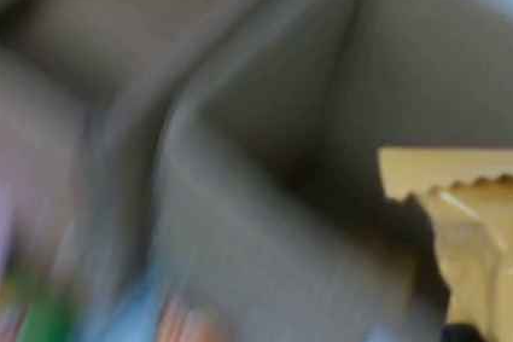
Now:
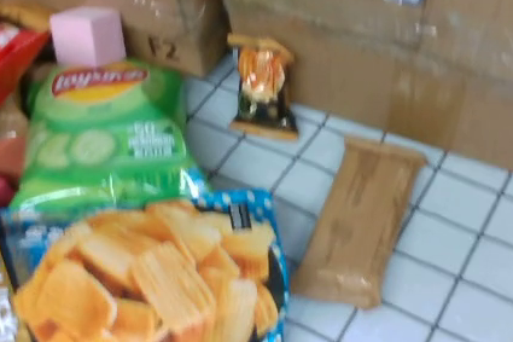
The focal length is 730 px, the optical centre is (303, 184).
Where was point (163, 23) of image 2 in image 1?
[64, 255]
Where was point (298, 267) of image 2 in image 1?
out of view
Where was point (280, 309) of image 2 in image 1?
out of view
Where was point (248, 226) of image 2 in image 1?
out of view
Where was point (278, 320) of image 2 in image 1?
out of view
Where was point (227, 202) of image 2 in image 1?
out of view
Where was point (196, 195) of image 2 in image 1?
out of view
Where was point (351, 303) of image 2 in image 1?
out of view
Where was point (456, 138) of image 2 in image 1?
out of view
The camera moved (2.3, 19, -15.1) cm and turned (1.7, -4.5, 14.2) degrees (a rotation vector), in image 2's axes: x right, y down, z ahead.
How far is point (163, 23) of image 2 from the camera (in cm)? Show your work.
Same point in image 1: (64, 255)
Lens distortion: small
Without the rotation = (64, 255) rotated by (-1.7, 4.5, -14.2) degrees = (151, 324)
Shift in y = 324 - 23 = 301 px
Pixels from centre = 324 - 184 = 140 px
Depth = (focal length × move down - pixels from centre × move ahead) / shift = (730 × 19 - 140 × (-15.1)) / 301 = (13870 - (-2114)) / 301 = 15984 / 301 = 53.1 cm
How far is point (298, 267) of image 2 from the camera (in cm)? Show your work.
Same point in image 1: out of view, so can't triangulate
Estimated depth ≈ 47.9 cm
